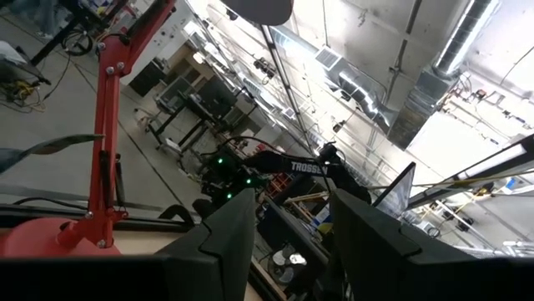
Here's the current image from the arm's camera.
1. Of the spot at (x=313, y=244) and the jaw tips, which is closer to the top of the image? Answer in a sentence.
The jaw tips are nearer the top of the image than the spot at (x=313, y=244).
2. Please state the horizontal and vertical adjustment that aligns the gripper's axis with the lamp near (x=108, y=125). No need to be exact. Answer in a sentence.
You'd move 218 mm to the left and 30 mm down.
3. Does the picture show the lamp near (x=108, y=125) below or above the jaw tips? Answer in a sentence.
The lamp near (x=108, y=125) appears above the jaw tips in the picture.
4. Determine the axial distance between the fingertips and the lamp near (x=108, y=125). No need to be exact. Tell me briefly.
239 mm along the approach axis.
